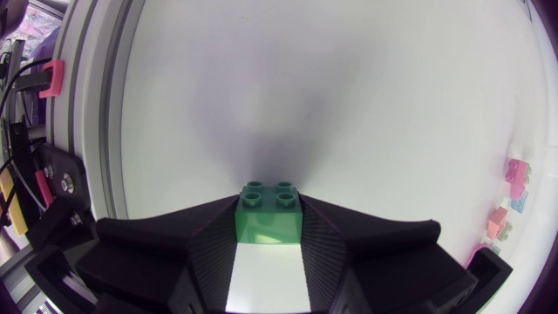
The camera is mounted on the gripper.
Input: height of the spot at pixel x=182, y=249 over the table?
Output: ~0.084m
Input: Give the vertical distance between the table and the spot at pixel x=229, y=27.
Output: ~0.000m
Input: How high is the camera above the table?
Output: ~0.116m
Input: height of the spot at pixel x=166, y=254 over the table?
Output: ~0.085m
